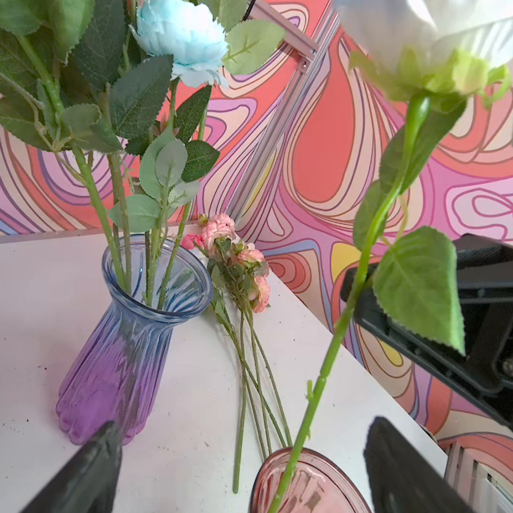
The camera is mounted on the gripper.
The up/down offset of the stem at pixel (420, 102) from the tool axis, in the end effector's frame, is 8.1 cm up.
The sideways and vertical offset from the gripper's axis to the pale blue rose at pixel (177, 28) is 3.6 cm left and 11.3 cm up.
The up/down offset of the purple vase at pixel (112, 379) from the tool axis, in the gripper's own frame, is 15.8 cm down.
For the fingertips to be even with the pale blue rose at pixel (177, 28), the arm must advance 17.8 cm.
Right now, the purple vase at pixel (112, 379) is 26.6 cm from the gripper tips.
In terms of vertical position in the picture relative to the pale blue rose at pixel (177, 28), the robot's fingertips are further down.
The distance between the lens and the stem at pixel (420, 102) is 11.0 cm.
